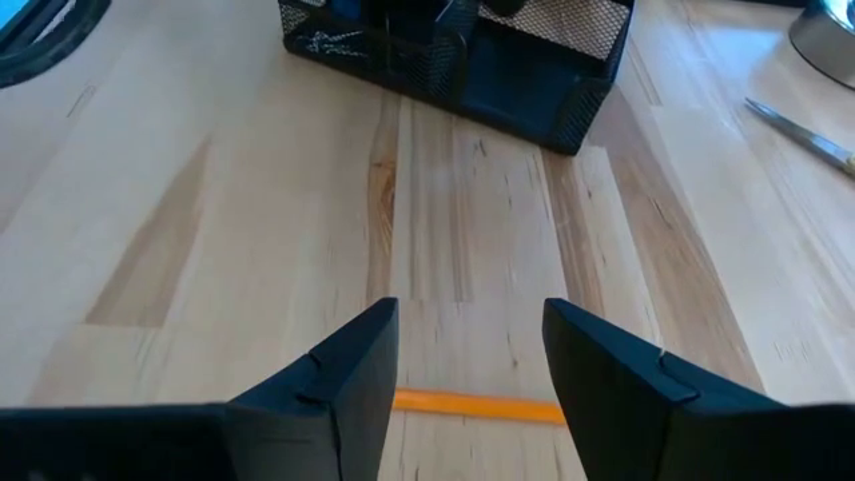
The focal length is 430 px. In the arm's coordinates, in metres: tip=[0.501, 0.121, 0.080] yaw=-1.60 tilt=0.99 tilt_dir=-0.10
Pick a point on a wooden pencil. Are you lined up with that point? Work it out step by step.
Wooden pencil: pixel (474, 404)
Going straight down, the gripper lands at: (441, 404)
Gap right in the picture ≈ 0.014 m
Gap up in the picture ≈ 0.000 m
Picture right, in the arm's axes = (cos(yaw), sin(yaw)) = (cos(-1.60), sin(-1.60)) = (-0.029, -1.000)
Picture up, in the arm's axes = (-sin(yaw), cos(yaw)) = (1.000, -0.029)
Move = gap right × picture right + gap up × picture up = 0.014 × (-0.029, -1.000) + 0.000 × (1.000, -0.029) = (0.000, -0.014) m
Target = tip + move = (0.501, 0.121) + (0.000, -0.014) = (0.501, 0.107) m
Distance to move = √(0.000² + (-0.014)²) = 0.014 m
Lined up (within 0.02 m)? 0.014 < 0.02, so yes
